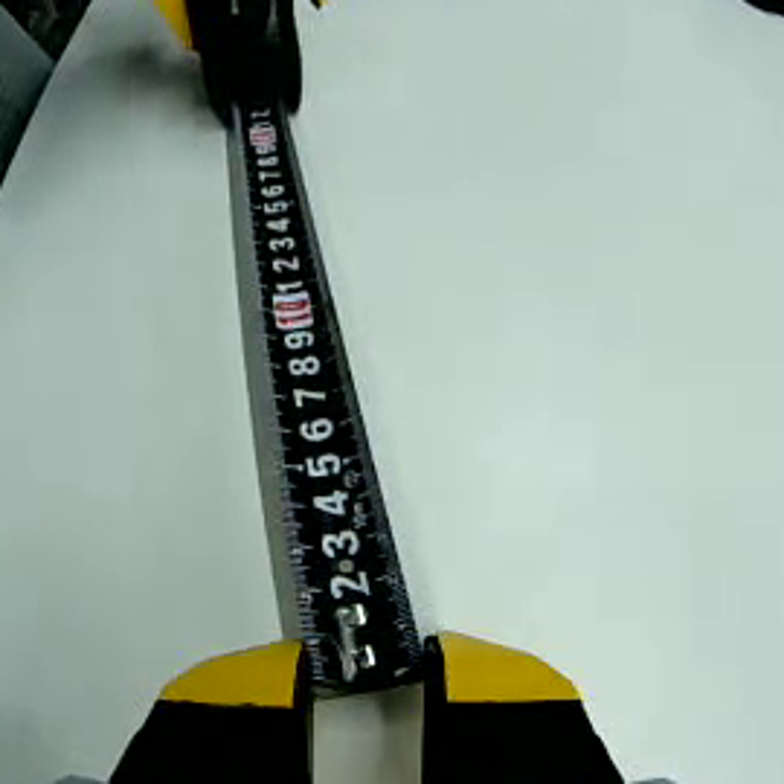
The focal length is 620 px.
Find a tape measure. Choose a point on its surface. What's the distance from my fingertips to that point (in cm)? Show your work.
Where the fingertips would meet: at (388, 615), depth ≈ 12.5 cm
Tape measure: at (320, 483), depth ≈ 14.3 cm
Ahead = object depth - fingertip depth = 14.3 - 12.5 = 1.8 cm
Right of the fingertips ≈ -1.6 cm
Down from the fingertips ≈ -2.7 cm
Total distance = √(ahead² + right² + down²) = √(1.8² + (-1.6)² + (-2.7)²) = 3.6 cm
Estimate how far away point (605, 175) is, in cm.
23.2
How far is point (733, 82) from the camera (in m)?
0.294
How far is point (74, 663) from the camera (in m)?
0.123
